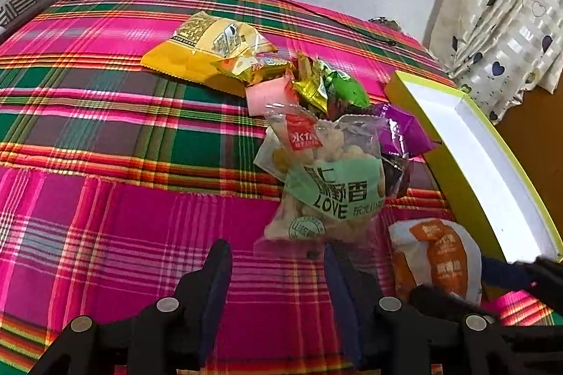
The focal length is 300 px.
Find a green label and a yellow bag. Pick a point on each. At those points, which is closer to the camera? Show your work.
Green label: at (343, 189), depth ≈ 15.3 cm
Yellow bag: at (204, 40), depth ≈ 23.9 cm
Comparison: 15.3 < 23.9
Answer: green label
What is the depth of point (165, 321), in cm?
6.8
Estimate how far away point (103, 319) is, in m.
0.126
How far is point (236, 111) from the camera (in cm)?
25.7
